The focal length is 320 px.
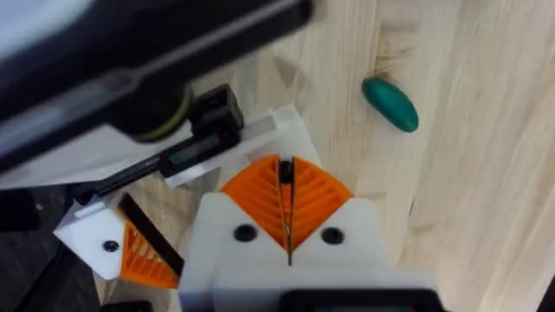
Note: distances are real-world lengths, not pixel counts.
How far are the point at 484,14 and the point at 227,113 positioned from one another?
35.6cm

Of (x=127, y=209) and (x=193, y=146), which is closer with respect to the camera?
(x=193, y=146)

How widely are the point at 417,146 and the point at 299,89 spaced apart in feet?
0.598

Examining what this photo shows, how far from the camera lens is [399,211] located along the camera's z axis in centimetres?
46.6

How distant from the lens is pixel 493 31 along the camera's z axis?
37.8 cm

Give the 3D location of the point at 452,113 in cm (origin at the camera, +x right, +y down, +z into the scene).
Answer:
(22.3, -5.0, 41.3)

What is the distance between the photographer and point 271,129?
0.180 m

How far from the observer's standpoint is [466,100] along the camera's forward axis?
0.409 metres

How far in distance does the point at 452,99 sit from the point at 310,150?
293 mm

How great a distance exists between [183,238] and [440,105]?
382 mm

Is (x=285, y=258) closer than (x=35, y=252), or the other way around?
(x=285, y=258)

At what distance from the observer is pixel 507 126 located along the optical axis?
43.5cm

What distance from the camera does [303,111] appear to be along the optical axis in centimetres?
38.2

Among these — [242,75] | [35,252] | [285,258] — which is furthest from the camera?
[35,252]

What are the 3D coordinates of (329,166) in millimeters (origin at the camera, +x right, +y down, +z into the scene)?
(64, 20, 418)

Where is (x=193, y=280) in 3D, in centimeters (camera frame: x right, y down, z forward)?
(-3.3, 4.8, 11.8)

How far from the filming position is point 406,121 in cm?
37.7

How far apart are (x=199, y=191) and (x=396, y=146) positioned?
265 mm

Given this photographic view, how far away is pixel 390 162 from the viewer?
0.429m

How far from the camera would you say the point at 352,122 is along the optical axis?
39.8 cm

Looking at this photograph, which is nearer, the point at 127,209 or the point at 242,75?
the point at 127,209

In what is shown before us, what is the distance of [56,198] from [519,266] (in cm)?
154.5

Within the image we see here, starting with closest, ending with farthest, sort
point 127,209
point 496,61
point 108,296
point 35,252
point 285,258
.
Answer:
point 285,258 → point 127,209 → point 496,61 → point 108,296 → point 35,252
